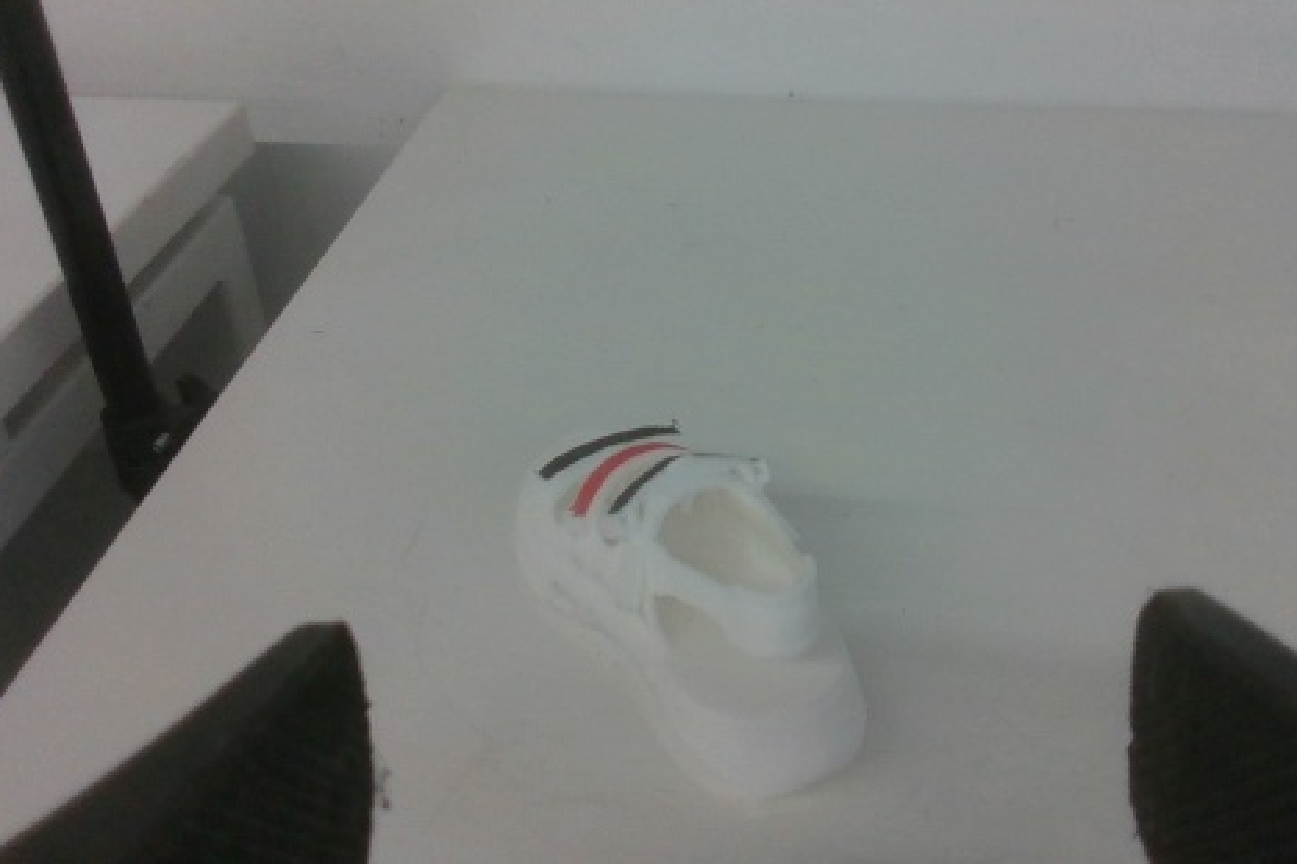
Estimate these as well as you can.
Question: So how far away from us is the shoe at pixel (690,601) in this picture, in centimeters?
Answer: around 28.3 cm

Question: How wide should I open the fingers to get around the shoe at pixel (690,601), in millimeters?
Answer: around 52 mm

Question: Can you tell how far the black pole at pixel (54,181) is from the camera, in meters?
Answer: around 0.448 m

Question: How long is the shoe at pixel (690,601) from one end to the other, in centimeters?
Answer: around 10.5 cm

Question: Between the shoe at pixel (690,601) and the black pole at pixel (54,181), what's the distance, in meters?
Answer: around 0.306 m

